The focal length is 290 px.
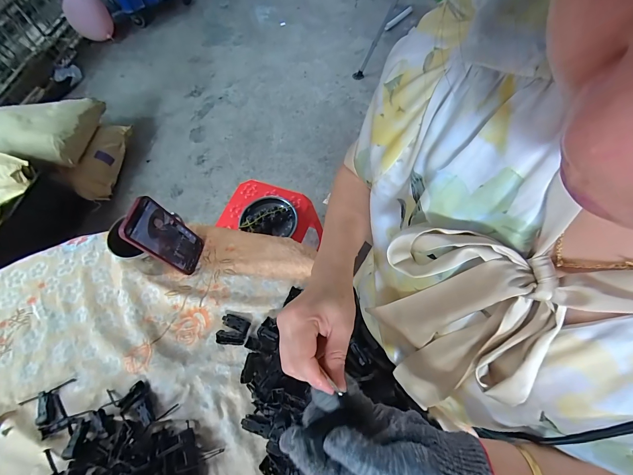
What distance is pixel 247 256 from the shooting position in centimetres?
57.8

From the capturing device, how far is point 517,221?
0.643 ft

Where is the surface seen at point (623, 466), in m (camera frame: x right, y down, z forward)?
(0.225, 0.168, 0.215)

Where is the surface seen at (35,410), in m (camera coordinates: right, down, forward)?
(-0.446, 0.274, 0.465)

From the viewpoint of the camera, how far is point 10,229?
4.259ft

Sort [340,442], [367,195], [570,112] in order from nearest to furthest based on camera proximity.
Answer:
[570,112] < [340,442] < [367,195]

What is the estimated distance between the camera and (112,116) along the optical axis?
2269mm

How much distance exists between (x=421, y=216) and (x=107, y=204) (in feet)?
6.435

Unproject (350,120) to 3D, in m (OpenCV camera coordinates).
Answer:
(0.224, -0.761, 1.914)

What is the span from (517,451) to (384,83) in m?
0.338

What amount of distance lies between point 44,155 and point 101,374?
62.73 inches

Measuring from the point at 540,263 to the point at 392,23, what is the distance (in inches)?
111.42

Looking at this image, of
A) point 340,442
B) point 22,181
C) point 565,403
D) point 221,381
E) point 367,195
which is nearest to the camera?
point 565,403

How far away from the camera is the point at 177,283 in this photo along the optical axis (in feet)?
1.838

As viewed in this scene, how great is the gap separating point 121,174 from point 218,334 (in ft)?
5.856

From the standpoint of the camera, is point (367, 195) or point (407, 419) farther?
point (367, 195)

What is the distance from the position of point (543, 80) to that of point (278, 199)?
0.886 metres

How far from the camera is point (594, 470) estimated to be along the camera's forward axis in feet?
0.800

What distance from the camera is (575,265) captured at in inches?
7.18

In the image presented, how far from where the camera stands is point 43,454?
1.432 feet

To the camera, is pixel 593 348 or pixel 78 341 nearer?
pixel 593 348

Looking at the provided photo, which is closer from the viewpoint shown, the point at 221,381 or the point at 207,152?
the point at 221,381

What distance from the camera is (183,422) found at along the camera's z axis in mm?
450
